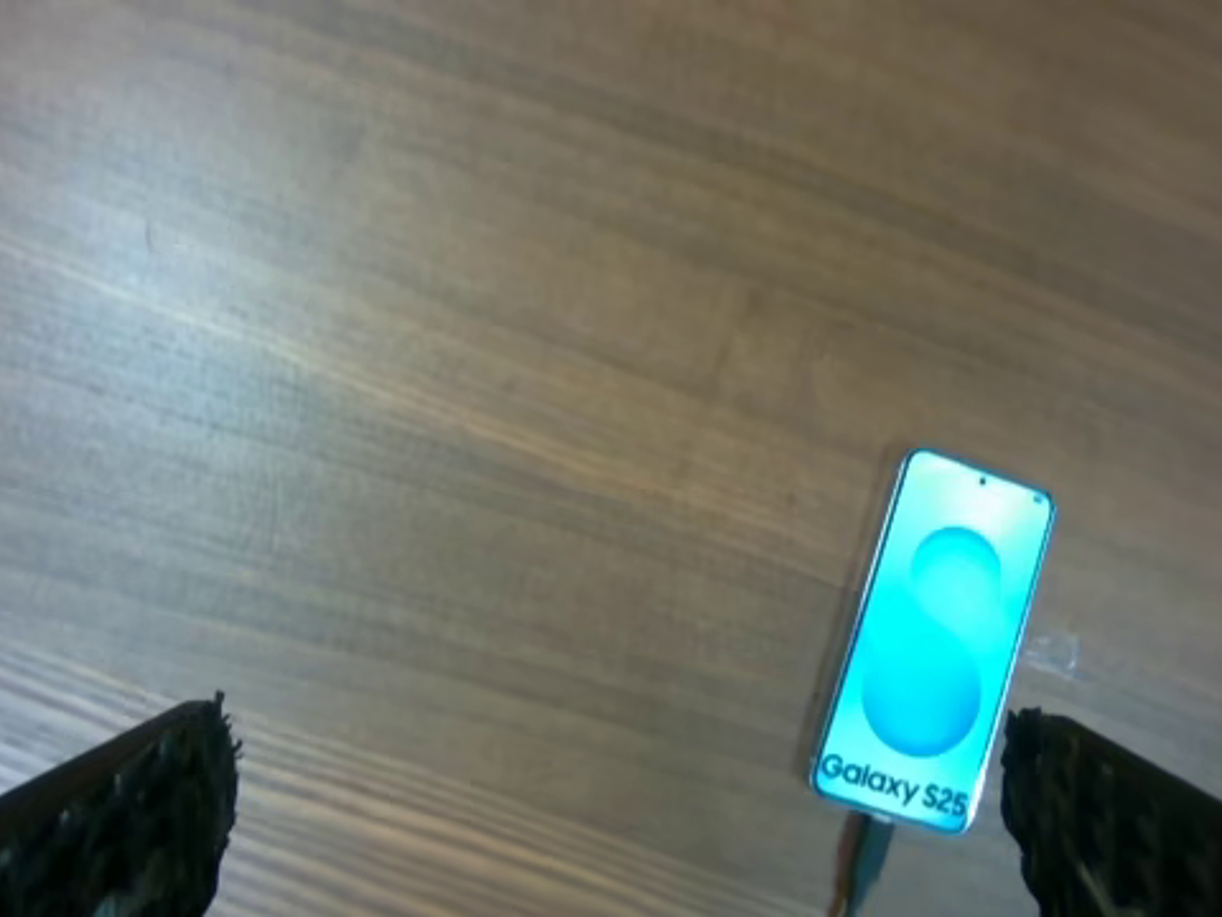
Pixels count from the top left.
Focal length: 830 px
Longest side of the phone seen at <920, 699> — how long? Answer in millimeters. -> That's around 145 mm.
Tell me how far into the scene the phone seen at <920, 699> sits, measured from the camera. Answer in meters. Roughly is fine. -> Somewhere near 0.33 m.
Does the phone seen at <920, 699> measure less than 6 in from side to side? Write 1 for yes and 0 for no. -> 1
